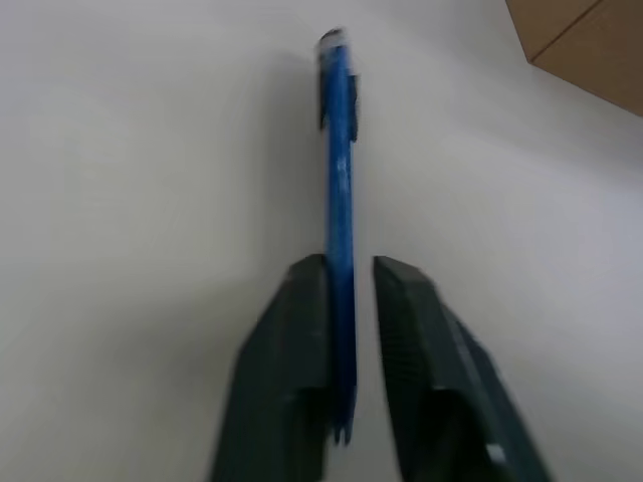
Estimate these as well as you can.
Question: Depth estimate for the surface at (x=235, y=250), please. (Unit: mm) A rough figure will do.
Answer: It's roughly 95 mm from the lens.

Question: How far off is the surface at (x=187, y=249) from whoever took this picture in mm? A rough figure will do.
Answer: Roughly 92 mm from the viewpoint.

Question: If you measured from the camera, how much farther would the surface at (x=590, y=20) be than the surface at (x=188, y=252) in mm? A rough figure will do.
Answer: Approximately 76 mm.

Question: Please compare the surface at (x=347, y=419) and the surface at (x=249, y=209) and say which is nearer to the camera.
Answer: The surface at (x=347, y=419) is closer to the camera.

